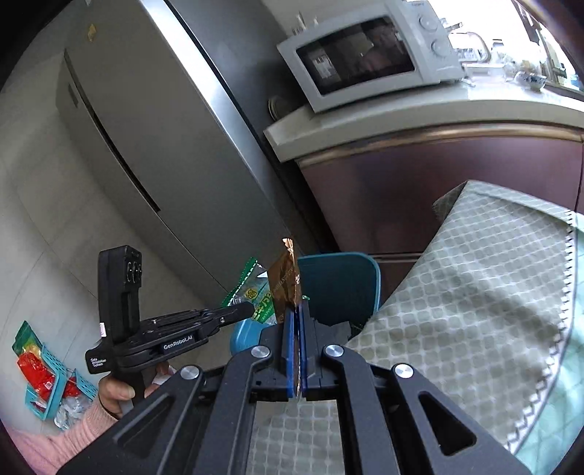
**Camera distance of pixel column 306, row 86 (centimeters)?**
49.6 cm

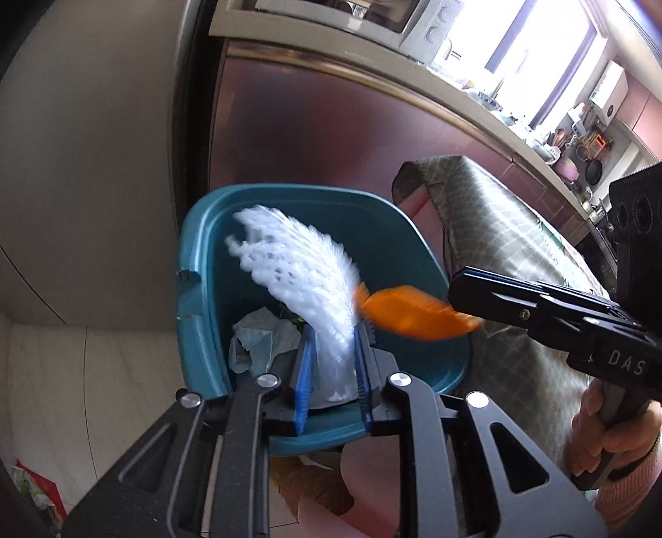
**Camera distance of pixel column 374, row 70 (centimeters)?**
30.2 cm

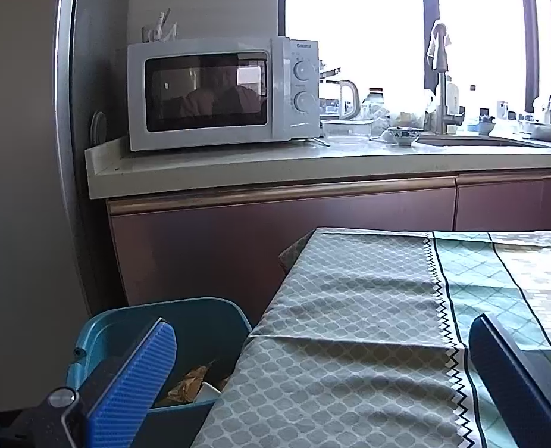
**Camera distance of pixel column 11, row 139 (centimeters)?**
44.1 cm

